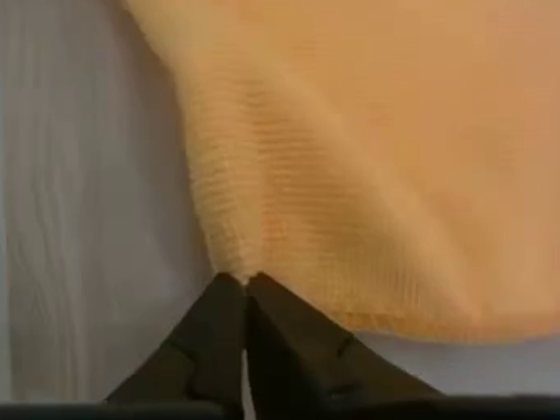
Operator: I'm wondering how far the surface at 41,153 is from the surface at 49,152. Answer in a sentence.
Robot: distance from the surface at 49,152 to the surface at 41,153 is roughly 0.2 centimeters
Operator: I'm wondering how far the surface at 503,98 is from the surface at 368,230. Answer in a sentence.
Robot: distance from the surface at 368,230 to the surface at 503,98 is roughly 6.0 centimeters
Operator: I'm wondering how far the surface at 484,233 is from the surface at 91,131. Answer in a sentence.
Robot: distance from the surface at 91,131 to the surface at 484,233 is roughly 10.1 centimeters
